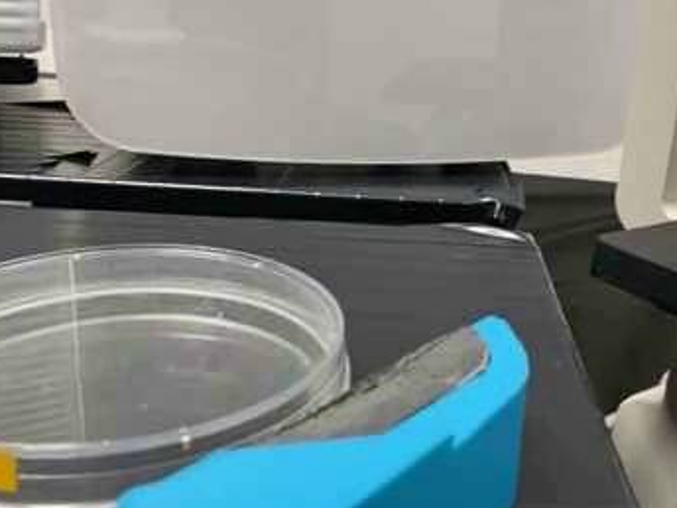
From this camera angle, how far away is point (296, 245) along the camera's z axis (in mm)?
334

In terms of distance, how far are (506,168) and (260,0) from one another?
16.5 cm

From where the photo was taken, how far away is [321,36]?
0.44 metres

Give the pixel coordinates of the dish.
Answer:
[95, 367]

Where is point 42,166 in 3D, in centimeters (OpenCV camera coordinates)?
(-15.4, -4.6, 47.5)

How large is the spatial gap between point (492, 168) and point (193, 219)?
0.647 feet

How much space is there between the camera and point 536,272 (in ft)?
1.00

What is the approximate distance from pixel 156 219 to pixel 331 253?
0.271ft

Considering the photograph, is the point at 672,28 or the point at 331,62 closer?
the point at 672,28

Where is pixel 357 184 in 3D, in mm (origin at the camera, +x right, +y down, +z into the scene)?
(10, -36, 452)

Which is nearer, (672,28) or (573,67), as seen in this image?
(672,28)

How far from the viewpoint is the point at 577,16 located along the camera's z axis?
1.508 ft

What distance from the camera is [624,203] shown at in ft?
1.12

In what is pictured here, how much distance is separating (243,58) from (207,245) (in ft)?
0.46

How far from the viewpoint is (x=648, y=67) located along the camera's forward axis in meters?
0.32

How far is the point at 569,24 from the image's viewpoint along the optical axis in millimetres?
461

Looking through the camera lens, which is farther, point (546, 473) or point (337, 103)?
point (337, 103)

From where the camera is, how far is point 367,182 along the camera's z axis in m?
0.46
